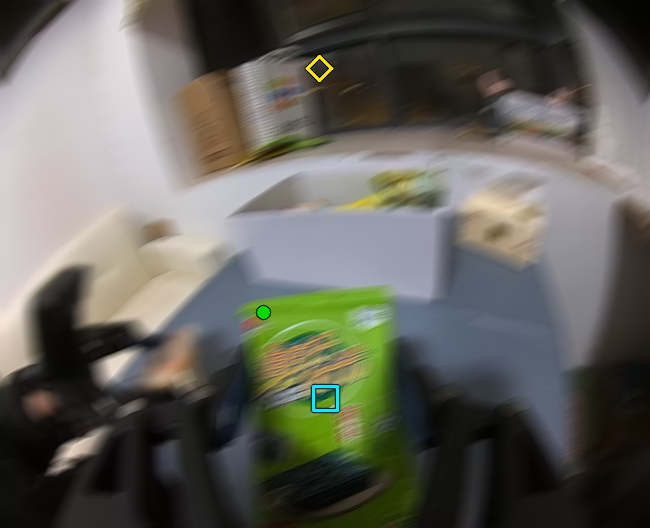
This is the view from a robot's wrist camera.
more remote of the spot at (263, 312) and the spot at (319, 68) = The spot at (319, 68).
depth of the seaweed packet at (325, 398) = 4 inches.
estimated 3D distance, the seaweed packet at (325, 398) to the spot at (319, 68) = 46 inches.
